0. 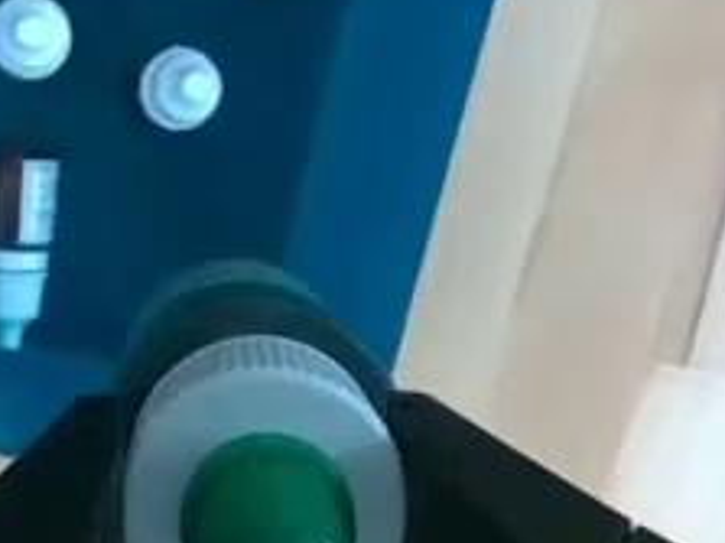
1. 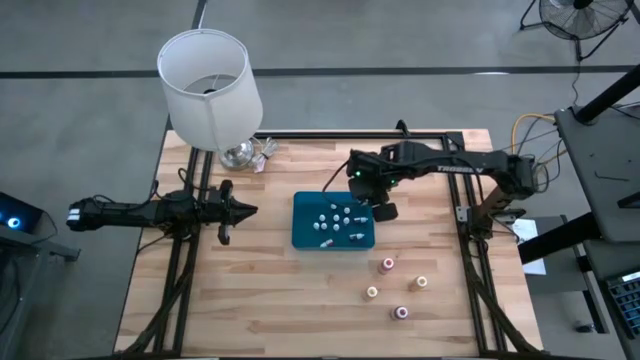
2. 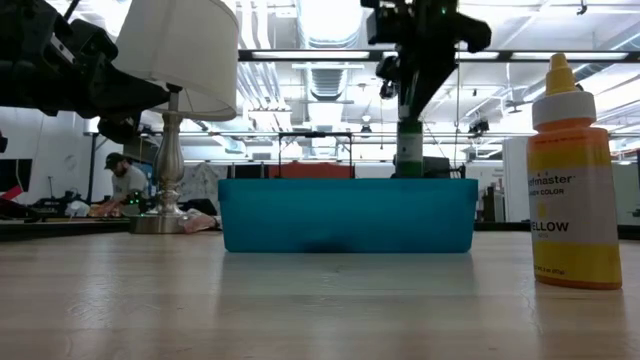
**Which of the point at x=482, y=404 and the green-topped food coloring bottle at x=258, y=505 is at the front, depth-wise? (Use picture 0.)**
green-topped food coloring bottle at x=258, y=505

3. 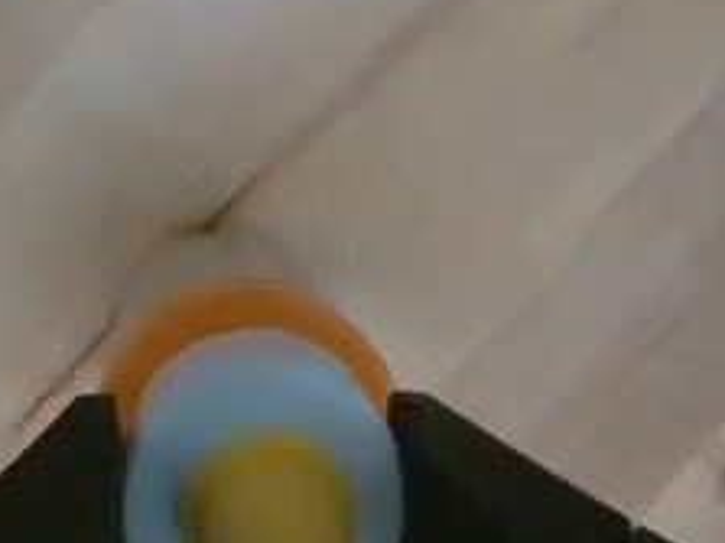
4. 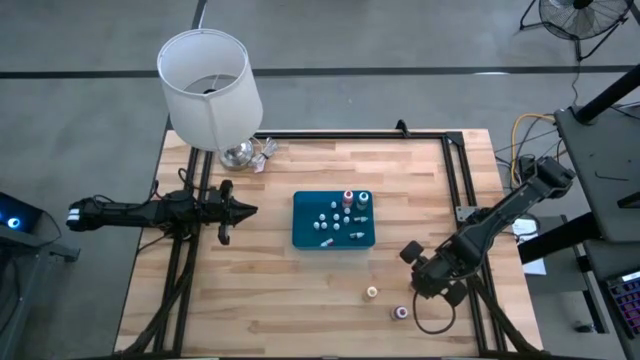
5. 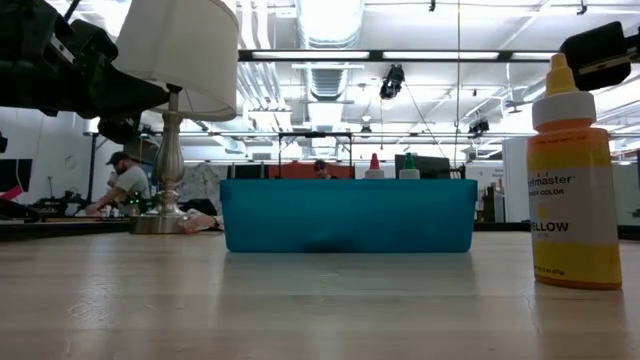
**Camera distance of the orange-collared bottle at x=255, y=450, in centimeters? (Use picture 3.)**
9.4

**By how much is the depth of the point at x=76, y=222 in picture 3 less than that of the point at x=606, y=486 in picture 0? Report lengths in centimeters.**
13.8

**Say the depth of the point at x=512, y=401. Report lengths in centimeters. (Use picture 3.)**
20.0

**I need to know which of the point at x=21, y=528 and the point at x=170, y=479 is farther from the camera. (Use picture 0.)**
point at x=170, y=479

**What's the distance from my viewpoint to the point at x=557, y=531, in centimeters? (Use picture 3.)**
7.9

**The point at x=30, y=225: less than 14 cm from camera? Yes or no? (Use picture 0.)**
No

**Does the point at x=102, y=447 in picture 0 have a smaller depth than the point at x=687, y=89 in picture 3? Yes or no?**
Yes

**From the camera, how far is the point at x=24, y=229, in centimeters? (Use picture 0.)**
23.6

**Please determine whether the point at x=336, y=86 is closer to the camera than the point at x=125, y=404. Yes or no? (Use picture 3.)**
No

